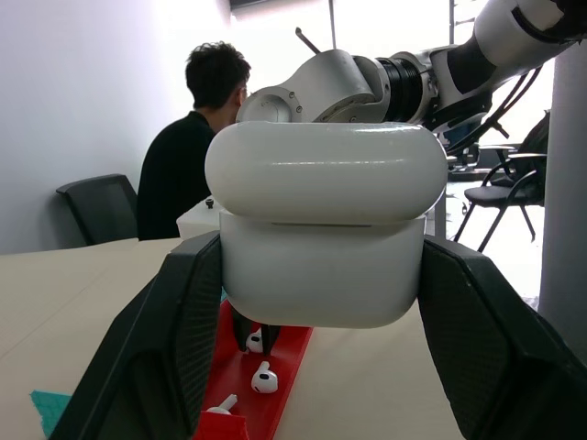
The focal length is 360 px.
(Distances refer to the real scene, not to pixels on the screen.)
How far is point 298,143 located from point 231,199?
2.0 cm

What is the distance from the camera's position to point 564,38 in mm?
236

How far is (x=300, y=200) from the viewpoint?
79mm

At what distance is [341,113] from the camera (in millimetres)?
255

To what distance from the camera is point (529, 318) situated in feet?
0.20

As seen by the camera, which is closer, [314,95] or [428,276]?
[428,276]

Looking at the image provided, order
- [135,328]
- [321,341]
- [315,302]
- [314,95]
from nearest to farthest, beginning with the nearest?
[135,328]
[315,302]
[314,95]
[321,341]

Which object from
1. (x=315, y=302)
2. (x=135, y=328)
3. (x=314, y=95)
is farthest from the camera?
(x=314, y=95)

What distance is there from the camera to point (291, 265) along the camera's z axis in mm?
87

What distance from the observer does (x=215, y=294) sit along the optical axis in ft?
0.29

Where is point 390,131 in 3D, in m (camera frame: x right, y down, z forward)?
(0.022, -0.020, 0.080)

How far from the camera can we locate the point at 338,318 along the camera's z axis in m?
0.09

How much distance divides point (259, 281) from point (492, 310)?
0.05 metres

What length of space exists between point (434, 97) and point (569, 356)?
0.29 m

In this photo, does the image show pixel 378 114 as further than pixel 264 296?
Yes

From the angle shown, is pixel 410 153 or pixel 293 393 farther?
pixel 293 393

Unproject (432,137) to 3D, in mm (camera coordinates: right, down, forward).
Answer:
(32, -19, 82)

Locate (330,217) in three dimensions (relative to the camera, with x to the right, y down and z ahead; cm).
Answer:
(0.8, -0.1, 8.1)

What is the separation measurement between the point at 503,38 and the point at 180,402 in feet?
1.00

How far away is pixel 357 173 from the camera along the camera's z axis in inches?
3.01

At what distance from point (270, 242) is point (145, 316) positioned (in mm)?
33

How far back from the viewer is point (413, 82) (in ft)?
0.96
